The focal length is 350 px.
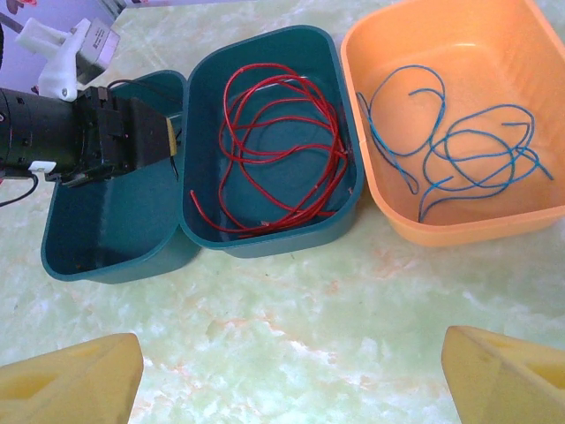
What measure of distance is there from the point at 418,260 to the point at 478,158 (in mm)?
109

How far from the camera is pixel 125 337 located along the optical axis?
88 mm

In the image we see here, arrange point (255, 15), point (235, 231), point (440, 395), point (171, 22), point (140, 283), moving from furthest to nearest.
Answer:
point (171, 22) > point (255, 15) > point (140, 283) > point (235, 231) > point (440, 395)

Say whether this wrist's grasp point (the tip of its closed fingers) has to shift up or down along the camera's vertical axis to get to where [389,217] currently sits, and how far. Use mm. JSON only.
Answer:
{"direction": "up", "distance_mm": 33}

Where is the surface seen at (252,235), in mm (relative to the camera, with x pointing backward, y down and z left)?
(-337, 22, 32)

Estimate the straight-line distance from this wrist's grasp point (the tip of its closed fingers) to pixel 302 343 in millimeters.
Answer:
213

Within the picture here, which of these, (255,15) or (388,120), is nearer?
(388,120)

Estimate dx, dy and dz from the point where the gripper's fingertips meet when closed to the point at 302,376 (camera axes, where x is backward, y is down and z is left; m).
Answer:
(-0.188, 0.098, -0.013)

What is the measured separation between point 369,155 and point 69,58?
0.242 meters

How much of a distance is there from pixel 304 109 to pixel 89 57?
0.218 m

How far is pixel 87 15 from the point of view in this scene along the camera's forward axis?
0.659m

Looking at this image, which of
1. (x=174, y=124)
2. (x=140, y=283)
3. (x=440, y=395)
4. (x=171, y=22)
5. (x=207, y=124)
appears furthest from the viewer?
(x=171, y=22)

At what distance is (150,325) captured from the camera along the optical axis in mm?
343

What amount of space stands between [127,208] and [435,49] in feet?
1.299

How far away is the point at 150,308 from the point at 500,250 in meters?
0.328

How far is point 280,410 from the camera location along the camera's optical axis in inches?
10.82

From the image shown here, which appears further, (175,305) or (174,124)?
(174,124)

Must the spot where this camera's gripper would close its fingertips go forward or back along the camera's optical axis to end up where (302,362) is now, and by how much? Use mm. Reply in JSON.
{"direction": "forward", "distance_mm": 192}

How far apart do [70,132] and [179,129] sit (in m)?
0.200

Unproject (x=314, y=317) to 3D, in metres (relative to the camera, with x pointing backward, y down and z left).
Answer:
(-0.298, 0.091, -0.026)

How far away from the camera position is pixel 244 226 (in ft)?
1.143

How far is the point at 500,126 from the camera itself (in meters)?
0.314

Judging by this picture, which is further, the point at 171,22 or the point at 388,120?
the point at 171,22

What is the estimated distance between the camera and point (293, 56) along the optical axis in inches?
15.31

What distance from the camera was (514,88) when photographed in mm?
322

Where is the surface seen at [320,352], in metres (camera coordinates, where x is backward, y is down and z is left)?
(-0.285, 0.116, -0.029)

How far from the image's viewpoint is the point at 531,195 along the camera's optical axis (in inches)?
11.06
